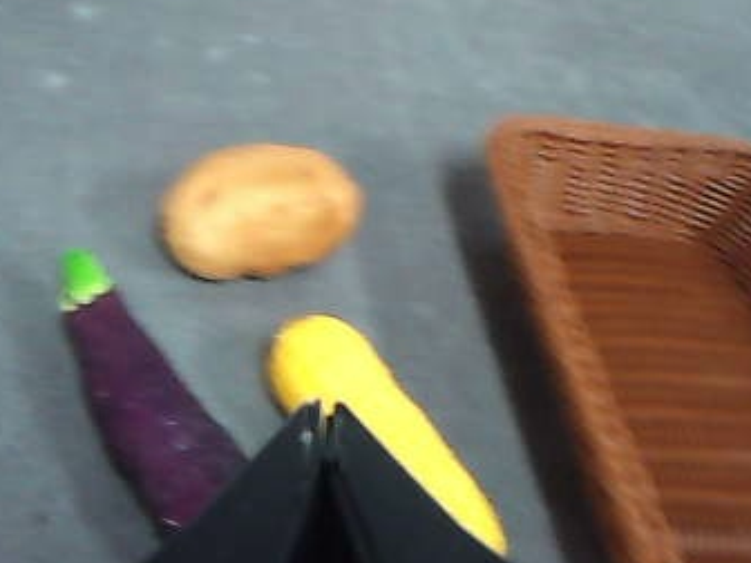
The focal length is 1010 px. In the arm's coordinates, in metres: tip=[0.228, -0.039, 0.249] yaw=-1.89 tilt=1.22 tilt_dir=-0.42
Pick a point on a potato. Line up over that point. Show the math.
Potato: at (258, 211)
Where the gripper would land: below the picture
Error right in the picture ≈ 0.021 m
Error up in the picture ≈ 0.263 m
Picture right, in the arm's axes = (cos(yaw), sin(yaw)) = (cos(-1.89), sin(-1.89)) = (-0.314, -0.949)
Picture up, in the arm's axes = (-sin(yaw), cos(yaw)) = (0.949, -0.314)
Move = error right × picture right + error up × picture up = 0.021 × (-0.314, -0.949) + 0.263 × (0.949, -0.314) = (0.243, -0.103) m
Target = tip + move = (0.228, -0.039) + (0.243, -0.103) = (0.471, -0.142) m
Length of the move = √(0.243² + (-0.103)²) = 0.264 m
Already lined up (within 0.02 m)? 0.264 ≥ 0.02, so no
